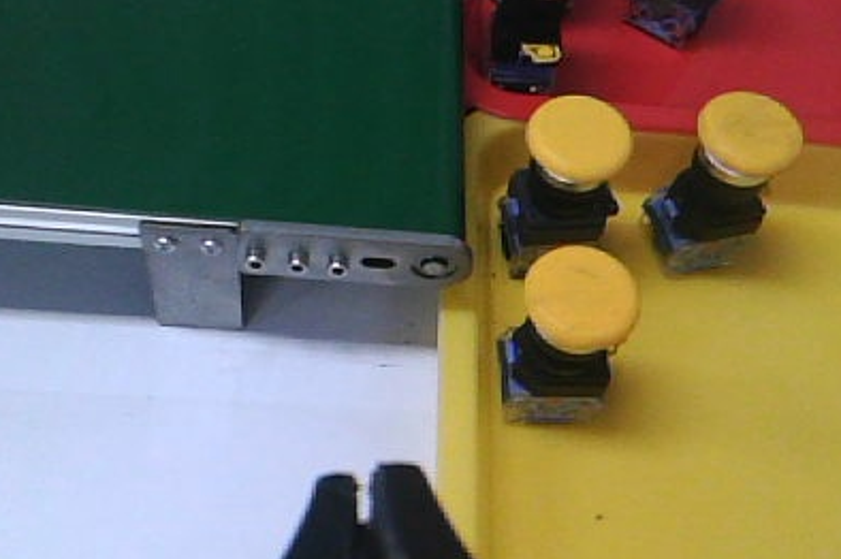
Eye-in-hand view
[INFO] the yellow button at (579, 291) width, estimated: 4 centimeters
[INFO] range the yellow button at (579, 291) to the yellow tray at (788, 551): 13 centimeters
[INFO] measured depth of the yellow tray: 37 centimeters
